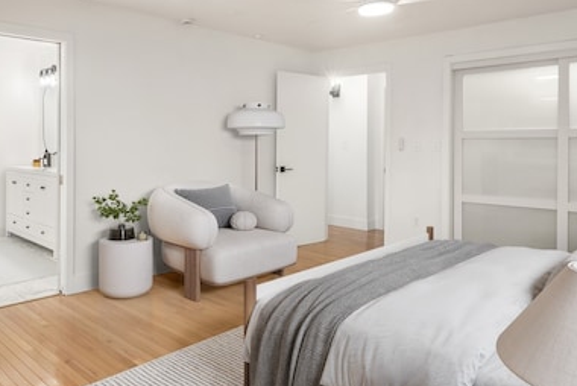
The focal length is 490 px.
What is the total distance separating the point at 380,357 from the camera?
5.90 ft

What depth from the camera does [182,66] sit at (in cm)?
472

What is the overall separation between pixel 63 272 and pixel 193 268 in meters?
1.10

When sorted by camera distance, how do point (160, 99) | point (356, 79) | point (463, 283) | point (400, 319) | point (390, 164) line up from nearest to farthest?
point (400, 319) → point (463, 283) → point (160, 99) → point (390, 164) → point (356, 79)

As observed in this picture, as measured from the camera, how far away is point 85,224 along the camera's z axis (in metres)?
3.92

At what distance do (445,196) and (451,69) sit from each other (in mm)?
1314

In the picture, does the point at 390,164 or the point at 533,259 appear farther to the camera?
the point at 390,164

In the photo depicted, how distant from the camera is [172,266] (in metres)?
4.14

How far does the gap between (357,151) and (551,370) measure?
6.91 meters

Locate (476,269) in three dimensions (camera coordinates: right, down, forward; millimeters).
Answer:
(941, 398, 2685)

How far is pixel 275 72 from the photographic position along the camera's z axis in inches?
229

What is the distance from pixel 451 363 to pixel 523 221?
3956 mm

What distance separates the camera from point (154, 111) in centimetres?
445

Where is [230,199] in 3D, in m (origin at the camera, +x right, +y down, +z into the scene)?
(-0.58, 0.07, 4.70)

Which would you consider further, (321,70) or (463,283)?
(321,70)

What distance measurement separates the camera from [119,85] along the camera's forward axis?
4.14m

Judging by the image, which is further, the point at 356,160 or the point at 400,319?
the point at 356,160

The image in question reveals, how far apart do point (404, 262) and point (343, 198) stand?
5076mm

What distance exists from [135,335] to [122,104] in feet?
6.83

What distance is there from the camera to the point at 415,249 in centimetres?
325

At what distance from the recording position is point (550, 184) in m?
5.06

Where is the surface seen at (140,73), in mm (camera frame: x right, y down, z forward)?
(-1340, -1076, 4307)

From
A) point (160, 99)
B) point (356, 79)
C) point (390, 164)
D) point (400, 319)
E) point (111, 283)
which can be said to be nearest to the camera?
point (400, 319)
